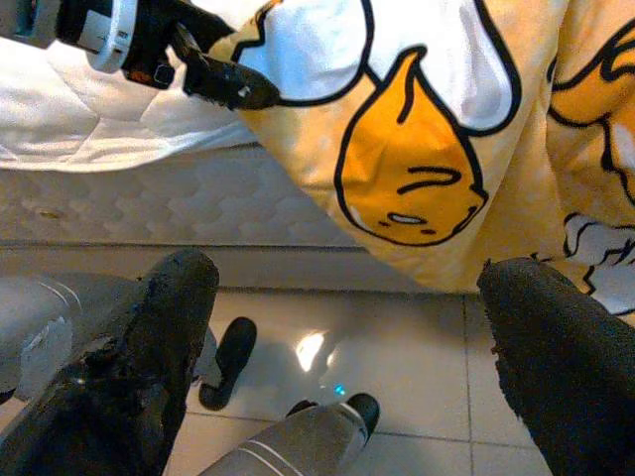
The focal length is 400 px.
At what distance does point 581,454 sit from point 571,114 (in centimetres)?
27.2

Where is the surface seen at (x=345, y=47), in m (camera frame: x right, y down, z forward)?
(0.021, -0.131, 0.281)

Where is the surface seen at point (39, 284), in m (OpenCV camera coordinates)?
(-0.237, 0.044, 0.341)

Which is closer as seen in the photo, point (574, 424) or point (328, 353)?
point (574, 424)

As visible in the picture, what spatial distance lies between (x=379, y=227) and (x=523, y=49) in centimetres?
17.1

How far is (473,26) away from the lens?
247mm

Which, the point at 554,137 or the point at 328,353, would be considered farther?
the point at 328,353

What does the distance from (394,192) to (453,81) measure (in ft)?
0.304

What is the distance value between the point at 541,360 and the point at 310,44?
27.0cm

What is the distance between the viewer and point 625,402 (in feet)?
0.188

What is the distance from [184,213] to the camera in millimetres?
513

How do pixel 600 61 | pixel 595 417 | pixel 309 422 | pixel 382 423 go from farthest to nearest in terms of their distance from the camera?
pixel 382 423
pixel 309 422
pixel 600 61
pixel 595 417

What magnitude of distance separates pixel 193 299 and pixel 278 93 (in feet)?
0.784

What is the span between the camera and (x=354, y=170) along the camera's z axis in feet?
1.028

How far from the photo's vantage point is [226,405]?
0.758m

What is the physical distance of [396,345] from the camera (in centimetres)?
73.5

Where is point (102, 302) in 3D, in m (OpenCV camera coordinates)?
(-0.206, 0.068, 0.384)

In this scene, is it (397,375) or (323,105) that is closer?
(323,105)

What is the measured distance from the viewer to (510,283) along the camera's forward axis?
3.48 inches

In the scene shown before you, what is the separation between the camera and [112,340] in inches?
2.45

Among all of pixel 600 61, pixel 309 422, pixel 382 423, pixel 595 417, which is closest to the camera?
pixel 595 417

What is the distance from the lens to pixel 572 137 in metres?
0.284

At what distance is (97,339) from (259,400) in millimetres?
752
